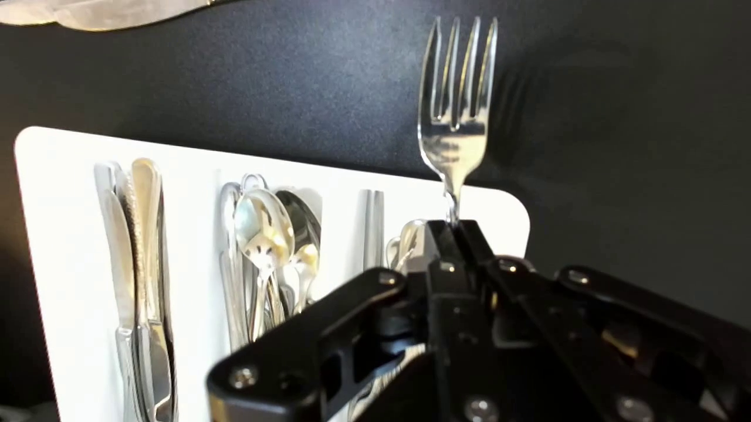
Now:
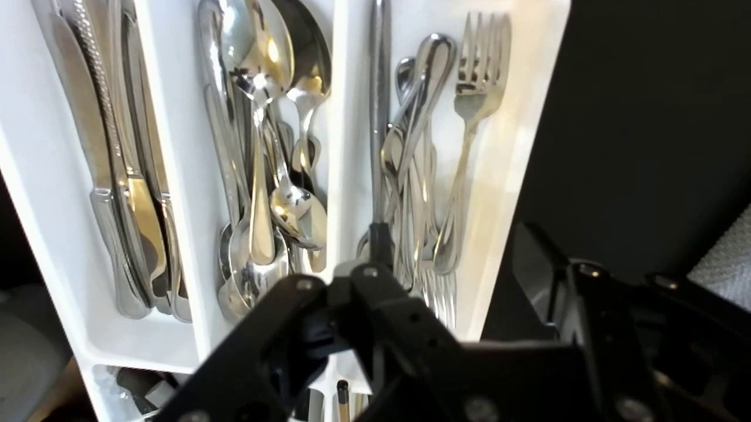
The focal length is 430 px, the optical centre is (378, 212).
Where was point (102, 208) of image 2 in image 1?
[123, 346]
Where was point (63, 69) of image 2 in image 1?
[110, 230]
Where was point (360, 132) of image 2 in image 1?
hidden
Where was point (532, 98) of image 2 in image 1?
hidden
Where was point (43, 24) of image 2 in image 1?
[100, 196]
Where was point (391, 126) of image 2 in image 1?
hidden
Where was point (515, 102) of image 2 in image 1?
hidden
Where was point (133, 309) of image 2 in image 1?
out of view
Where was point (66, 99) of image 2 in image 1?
[108, 251]
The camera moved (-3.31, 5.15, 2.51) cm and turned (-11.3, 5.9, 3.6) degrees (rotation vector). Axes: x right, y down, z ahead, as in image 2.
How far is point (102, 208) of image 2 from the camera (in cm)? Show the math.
Match in image 1: (123, 346)
Lens distortion: small
Without the rotation = (123, 346) rotated by (11.3, -5.9, -3.6) degrees = (79, 280)
Shift in y = 280 - 208 = 72 px
Pixels from centre = 280 - 212 = 68 px
Depth = (focal length · move down - pixels from centre · move ahead) / shift = (430 · 5.15 - 68 · 2.51) / 72 = (2214.5 - 170.68) / 72 = 2043.82 / 72 = 28.4 cm
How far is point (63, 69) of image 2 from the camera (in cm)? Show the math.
Match in image 1: (110, 230)
Lens distortion: small
Without the rotation = (110, 230) rotated by (11.3, -5.9, -3.6) degrees = (41, 163)
Shift in y = 163 - 69 = 94 px
Pixels from centre = 163 - 212 = -49 px
Depth = (focal length · move down - pixels from centre · move ahead) / shift = (430 · 5.15 - (-49) · 2.51) / 94 = (2214.5 - (-122.99)) / 94 = 2337.49 / 94 = 24.9 cm
